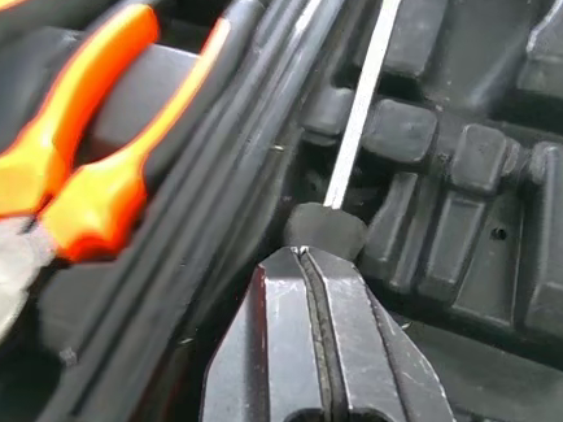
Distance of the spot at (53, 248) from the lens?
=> 12.3 cm.
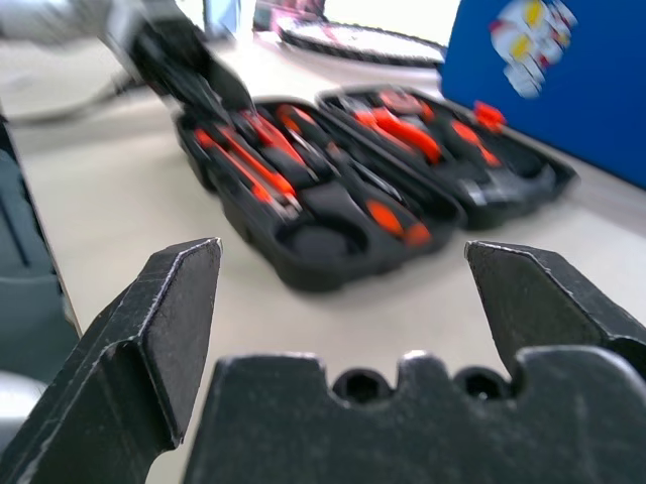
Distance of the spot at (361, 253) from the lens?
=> 23.1 cm.
